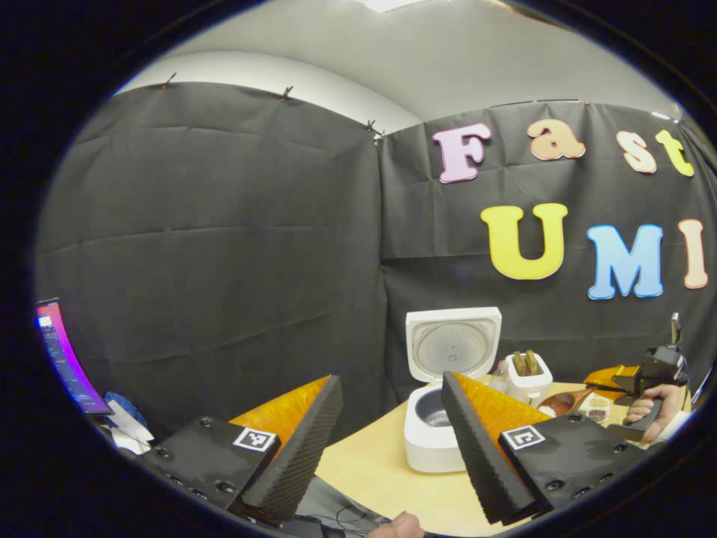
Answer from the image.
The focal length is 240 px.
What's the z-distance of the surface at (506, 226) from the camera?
about 814 mm
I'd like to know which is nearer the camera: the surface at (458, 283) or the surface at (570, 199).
the surface at (570, 199)
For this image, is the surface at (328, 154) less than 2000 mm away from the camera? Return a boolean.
true
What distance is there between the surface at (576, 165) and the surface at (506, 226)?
about 459 mm
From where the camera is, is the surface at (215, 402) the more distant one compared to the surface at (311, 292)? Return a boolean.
false
